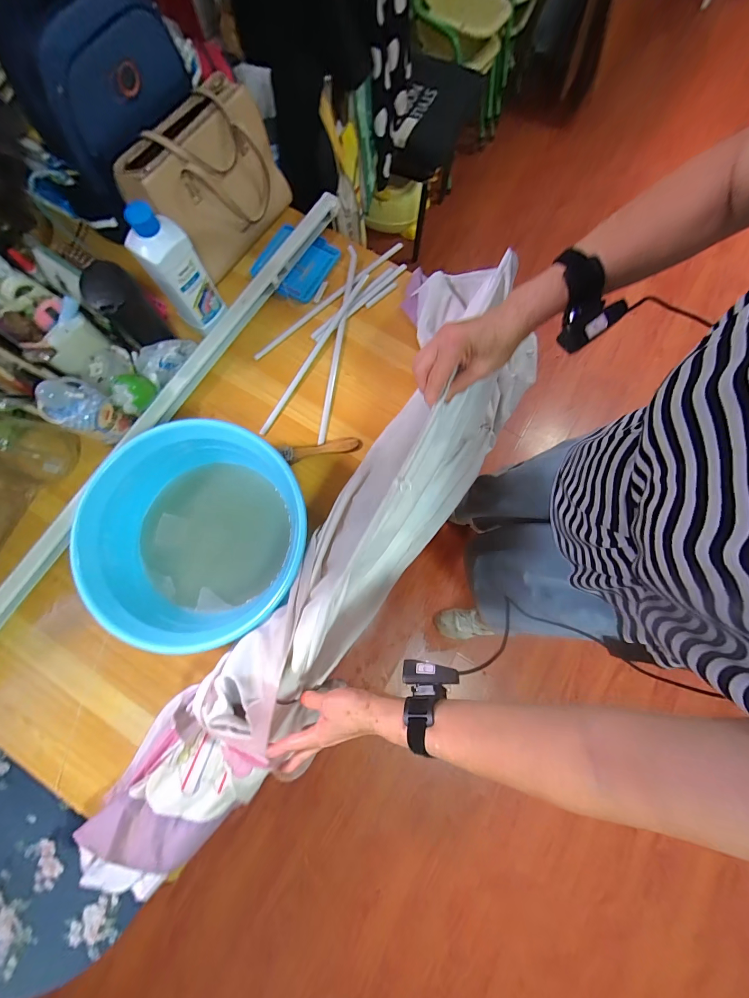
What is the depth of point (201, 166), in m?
0.66
